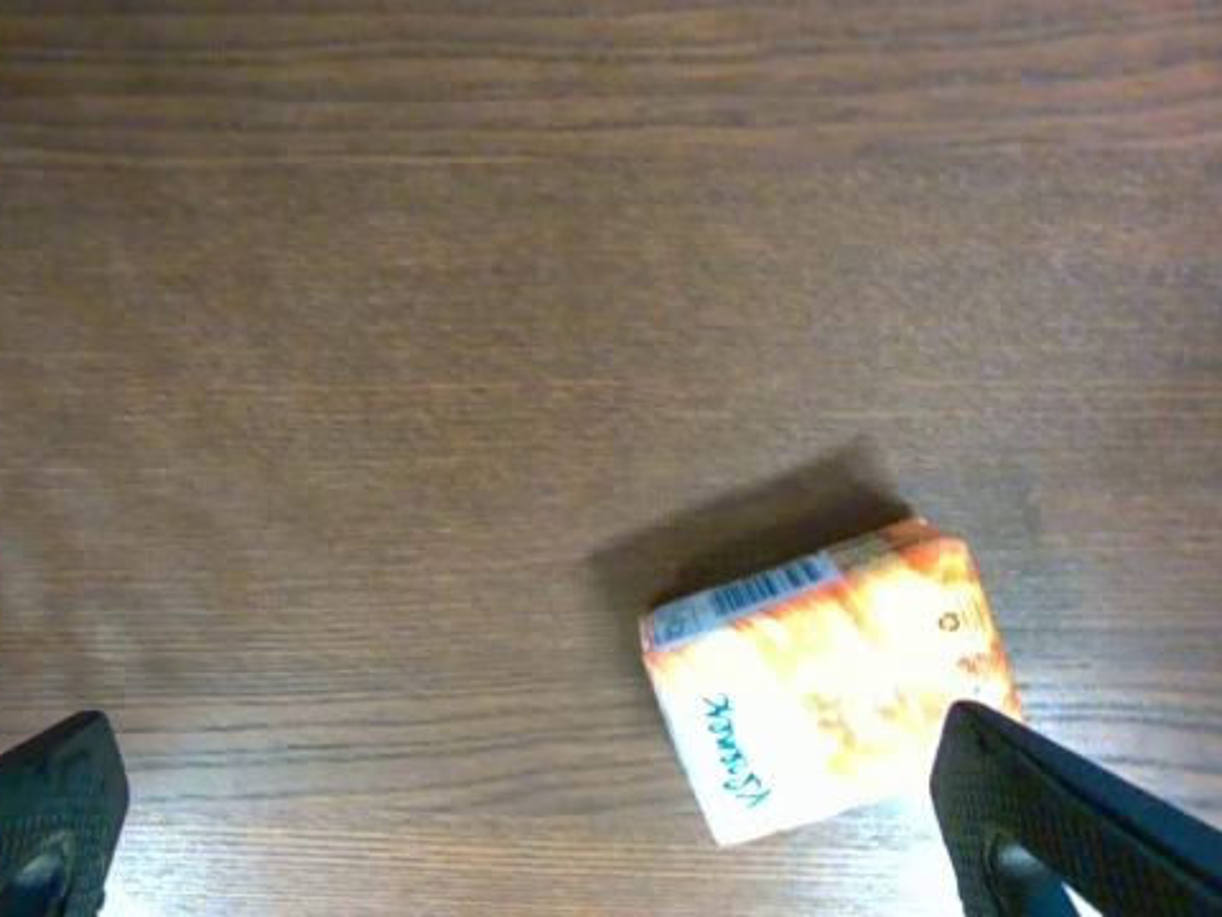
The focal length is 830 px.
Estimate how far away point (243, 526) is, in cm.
21.5
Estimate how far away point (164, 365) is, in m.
0.209
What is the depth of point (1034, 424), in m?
0.198
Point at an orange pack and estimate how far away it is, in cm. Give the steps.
Location: (813, 661)
Endpoints: (673, 738), (994, 628)
Apparent size = √((994 − 673)² + (738 − 628)²) = 339 px
Actual size ≈ 7.5 cm
Distance = focal length × actual size ÷ apparent size = 830 × 7.5 ÷ 339 = 18.4 cm
